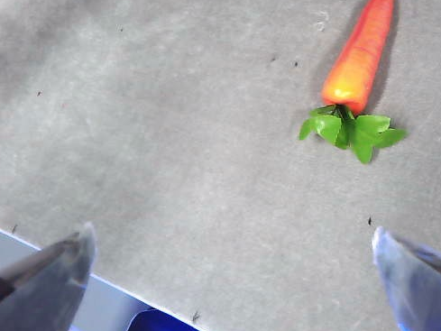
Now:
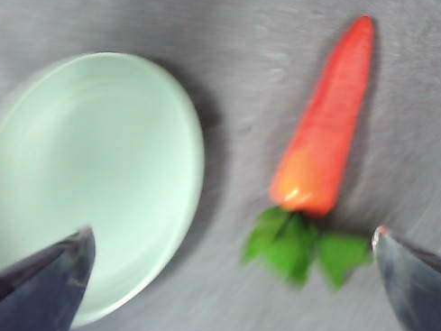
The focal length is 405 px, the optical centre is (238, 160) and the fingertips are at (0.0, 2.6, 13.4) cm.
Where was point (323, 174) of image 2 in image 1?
[359, 80]
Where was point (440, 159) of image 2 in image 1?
out of view
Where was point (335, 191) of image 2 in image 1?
[368, 94]
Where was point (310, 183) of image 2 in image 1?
[350, 86]
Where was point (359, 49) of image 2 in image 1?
[384, 5]
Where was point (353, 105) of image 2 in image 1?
[380, 40]
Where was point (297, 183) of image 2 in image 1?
[340, 86]
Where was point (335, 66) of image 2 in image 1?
[366, 15]
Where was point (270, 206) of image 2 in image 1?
[317, 107]
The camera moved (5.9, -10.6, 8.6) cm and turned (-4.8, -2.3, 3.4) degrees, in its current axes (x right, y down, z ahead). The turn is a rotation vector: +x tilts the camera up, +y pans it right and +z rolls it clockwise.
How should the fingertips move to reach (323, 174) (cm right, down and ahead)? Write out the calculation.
Match in image 1: (359, 80)
Lens distortion: small
With the camera's turn undone = (359, 80) rotated by (4.8, 2.3, -3.4) degrees = (374, 35)
Shift in y = 35 − 174 = -139 px
Pixels from centre = 35 − 160 = -125 px
Depth = (focal length × move down − pixels from centre × move ahead) / shift = (405 × (-10.6) − (-125) × 8.6) / (-139) = (-4293 − (-1075)) / (-139) = -3218 / (-139) = 23.2 cm
Right of the camera = (x − centre x) × depth / focal length = (323 − 238) × 23.2 / 405 = 4.9 cm
Down from the camera = (y − centre y) × depth / focal length = (174 − 160) × 23.2 / 405 = 0.8 cm
From the fingertips = (right, down, depth) − fingertips = (4.9, 0.8, 23.2) − (0.0, 2.6, 13.4) = (4.9, -1.8, 9.8) cm
Would the fingertips close on that exact spot? no
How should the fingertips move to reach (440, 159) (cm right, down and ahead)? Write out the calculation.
Match in image 1: out of view, so can't triangulate
Depth ≈ 24.7 cm
Right of the camera = (x − centre x) × depth / focal length = (440 − 238) × 24.7 / 405 = 12.3 cm
Down from the camera = (y − centre y) × depth / focal length = (159 − 160) × 24.7 / 405 = -0.1 cm
From the fingertips = (right, down, depth) − fingertips = (12.3, -0.1, 24.7) − (0.0, 2.6, 13.4) = (12.3, -2.7, 11.3) cm
Would the fingertips close on that exact spot? no
